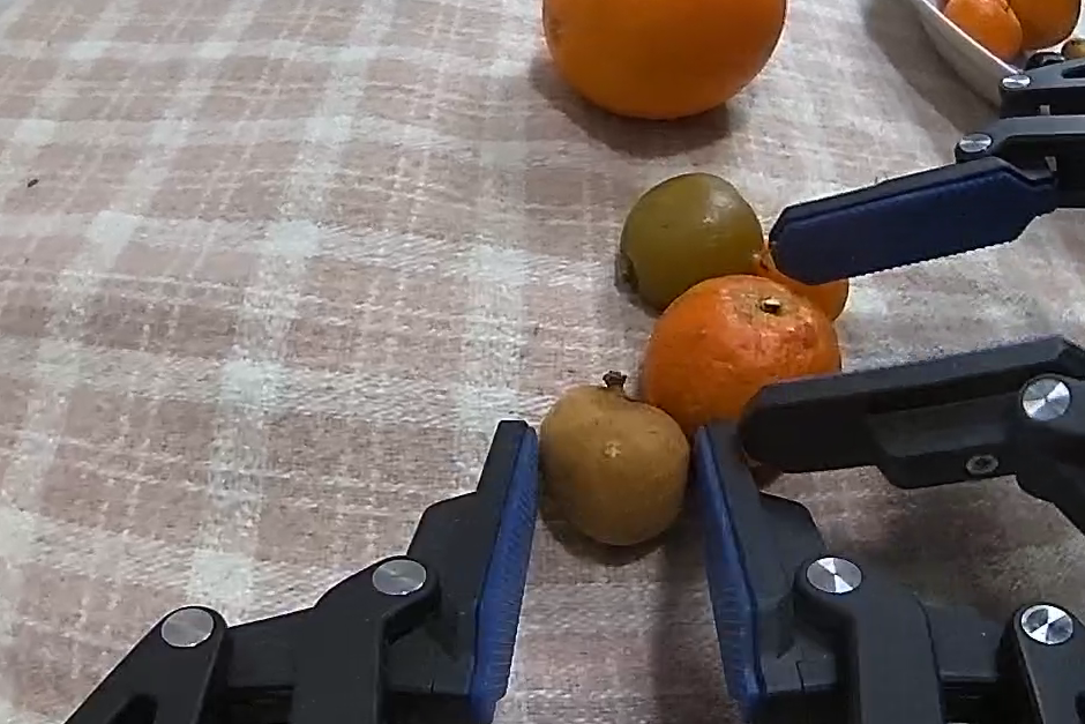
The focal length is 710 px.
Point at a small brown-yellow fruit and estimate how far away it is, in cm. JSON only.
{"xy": [614, 472], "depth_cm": 11.3}
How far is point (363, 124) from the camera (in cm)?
18.0
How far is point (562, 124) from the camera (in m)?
0.20
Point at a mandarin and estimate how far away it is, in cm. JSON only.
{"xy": [740, 352], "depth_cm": 12.3}
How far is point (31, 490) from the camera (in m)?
0.10
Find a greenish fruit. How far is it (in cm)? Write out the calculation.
Location: (693, 237)
Edges: (617, 264), (752, 209)
Span in pixels = sqrt((752 - 617)**2 + (264 - 209)**2) = 146 px
Physical span ~ 3.3 cm
Distance = focal length * physical span / span in pixels = 710 * 3.3 / 146 = 16.0 cm
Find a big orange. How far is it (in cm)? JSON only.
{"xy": [666, 7], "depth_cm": 17.3}
